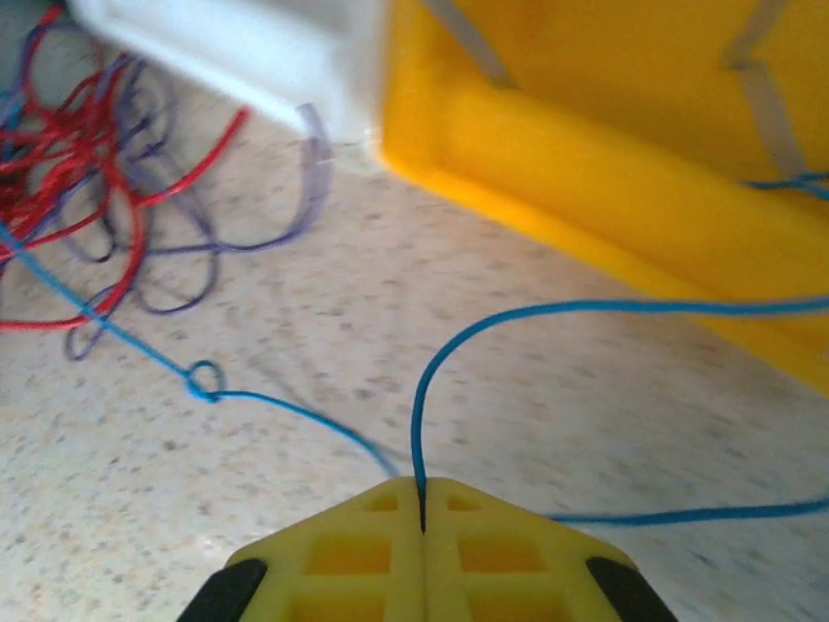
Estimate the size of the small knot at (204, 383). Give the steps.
Physical span ≈ 1.3 cm
Edge pixels: (199, 397), (213, 361)
Span in pixels = √((213 - 199)² + (397 - 361)²) = 39 px
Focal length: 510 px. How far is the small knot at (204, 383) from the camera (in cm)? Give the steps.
Depth = focal length × physical span / span in pixels = 510 × 1.3 / 39 = 17.0 cm
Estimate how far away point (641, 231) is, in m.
0.10
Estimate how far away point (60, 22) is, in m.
0.21
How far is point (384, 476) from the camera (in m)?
0.15
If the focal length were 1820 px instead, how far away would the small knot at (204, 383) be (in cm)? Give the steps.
Depth = focal length × physical span / span in pixels = 1820 × 1.3 / 39 = 60.7 cm
